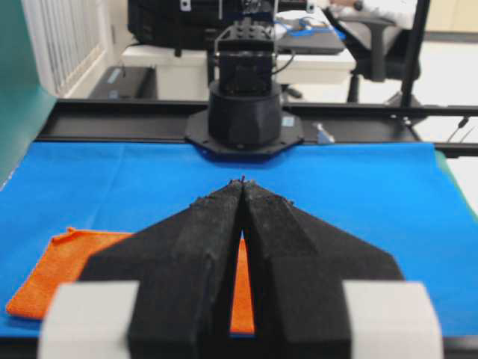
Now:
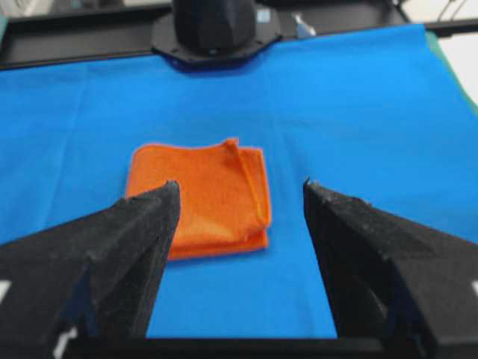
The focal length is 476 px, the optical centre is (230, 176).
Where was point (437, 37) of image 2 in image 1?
[445, 157]
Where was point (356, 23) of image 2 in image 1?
[371, 137]
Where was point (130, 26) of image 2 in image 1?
[166, 117]
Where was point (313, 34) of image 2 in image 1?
[332, 141]
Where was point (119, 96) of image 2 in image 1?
[151, 175]
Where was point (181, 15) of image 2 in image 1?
[215, 113]
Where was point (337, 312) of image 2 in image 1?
on the gripper
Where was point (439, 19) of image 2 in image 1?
[448, 140]
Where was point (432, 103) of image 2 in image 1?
[439, 212]
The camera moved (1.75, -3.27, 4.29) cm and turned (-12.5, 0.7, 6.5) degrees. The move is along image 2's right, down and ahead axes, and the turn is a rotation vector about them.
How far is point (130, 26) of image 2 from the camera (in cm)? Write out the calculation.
Same point in image 1: (166, 117)
Lens distortion: small
With the camera's turn undone = (166, 117) rotated by (12.5, -0.7, -6.5) degrees = (144, 15)
Shift in x = 144 − 130 = 14 px
Pixels from centre = 144 − 230 = -86 px
Depth = (focal length × move right − pixels from centre × move ahead) / shift = (476 × 1.75 − (-86) × 4.29) / 14 = (833 − (-368.94)) / 14 = 1201.94 / 14 = 85.9 cm
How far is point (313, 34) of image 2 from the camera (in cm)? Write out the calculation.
Same point in image 1: (332, 141)
Lens distortion: small
With the camera's turn undone = (332, 141) rotated by (12.5, -0.7, -6.5) degrees = (319, 22)
Shift in y = 22 − 34 = -12 px
Pixels from centre = 22 − 176 = -154 px
Depth = (focal length × move down − pixels from centre × move ahead) / shift = (476 × (-3.27) − (-154) × 4.29) / (-12) = (-1556.52 − (-660.66)) / (-12) = -895.86 / (-12) = 74.7 cm
